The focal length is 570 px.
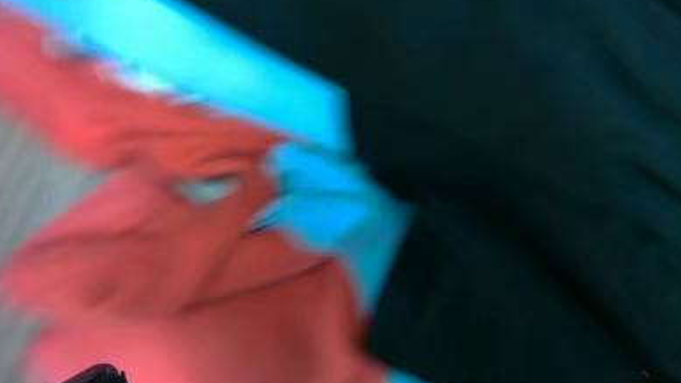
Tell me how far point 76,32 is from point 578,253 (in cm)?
17.1

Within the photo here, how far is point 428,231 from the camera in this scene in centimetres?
17.9

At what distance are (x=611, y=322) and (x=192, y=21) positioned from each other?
0.160 meters

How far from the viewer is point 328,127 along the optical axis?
176 mm

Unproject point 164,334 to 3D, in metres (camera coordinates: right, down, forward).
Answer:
(-0.054, 0.045, 0.181)

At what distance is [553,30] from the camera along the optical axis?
178 millimetres

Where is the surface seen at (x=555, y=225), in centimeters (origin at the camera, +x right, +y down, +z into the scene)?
(6.7, 1.1, 17.3)

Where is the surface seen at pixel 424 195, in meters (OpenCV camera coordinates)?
(0.027, 0.001, 0.179)

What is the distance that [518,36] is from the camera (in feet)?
0.578

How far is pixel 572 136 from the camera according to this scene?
0.173m

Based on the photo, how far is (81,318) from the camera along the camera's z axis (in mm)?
181

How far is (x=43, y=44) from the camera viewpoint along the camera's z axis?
7.27 inches

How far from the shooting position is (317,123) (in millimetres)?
176

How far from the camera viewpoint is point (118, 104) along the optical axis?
0.186 meters

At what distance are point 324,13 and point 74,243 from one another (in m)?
0.106

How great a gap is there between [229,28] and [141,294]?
0.086 metres

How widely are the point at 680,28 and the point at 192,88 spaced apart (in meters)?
0.161
